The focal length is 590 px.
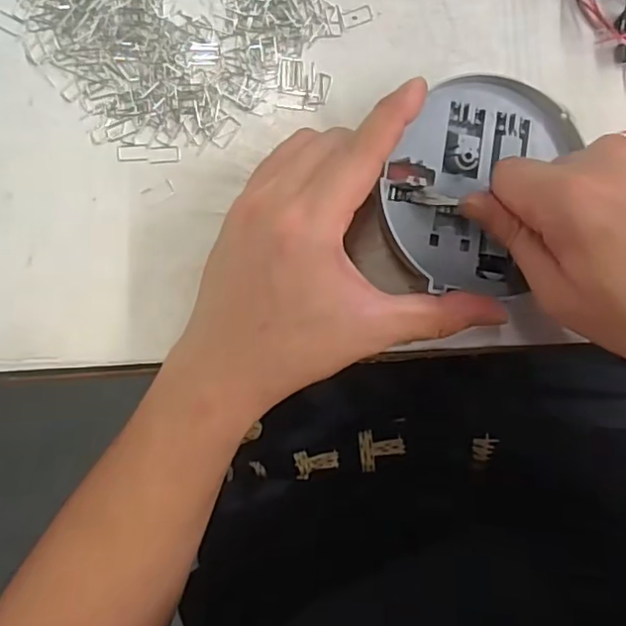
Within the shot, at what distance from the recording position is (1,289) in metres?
0.306

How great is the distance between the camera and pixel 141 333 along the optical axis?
0.307 m

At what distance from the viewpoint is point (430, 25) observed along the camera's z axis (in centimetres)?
28.5

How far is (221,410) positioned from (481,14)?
0.235m

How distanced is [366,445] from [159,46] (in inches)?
11.52

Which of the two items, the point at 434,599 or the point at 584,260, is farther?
the point at 434,599

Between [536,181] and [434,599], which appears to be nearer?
[536,181]

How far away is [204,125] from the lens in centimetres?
29.6

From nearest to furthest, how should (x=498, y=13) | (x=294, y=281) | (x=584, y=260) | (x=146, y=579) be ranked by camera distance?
(x=584, y=260), (x=294, y=281), (x=498, y=13), (x=146, y=579)

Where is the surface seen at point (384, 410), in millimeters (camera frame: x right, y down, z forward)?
(51, 66, 432)

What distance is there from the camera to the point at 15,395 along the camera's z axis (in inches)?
45.46

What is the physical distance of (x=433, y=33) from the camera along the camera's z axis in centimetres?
28.6

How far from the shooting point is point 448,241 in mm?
277

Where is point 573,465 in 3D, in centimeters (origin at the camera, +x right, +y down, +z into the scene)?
(17.5, 9.9, 41.4)

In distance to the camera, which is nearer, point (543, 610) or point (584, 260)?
point (584, 260)

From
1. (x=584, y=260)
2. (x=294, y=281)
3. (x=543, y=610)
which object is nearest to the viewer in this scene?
(x=584, y=260)

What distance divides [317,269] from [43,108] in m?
0.181

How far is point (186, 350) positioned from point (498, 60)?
0.212 meters

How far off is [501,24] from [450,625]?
0.348m

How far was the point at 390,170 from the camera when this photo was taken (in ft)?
0.877

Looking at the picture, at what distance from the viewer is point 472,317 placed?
0.864 feet

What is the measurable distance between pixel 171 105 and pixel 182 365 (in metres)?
0.133

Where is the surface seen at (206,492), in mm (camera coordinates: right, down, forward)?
(-50, 82, 297)
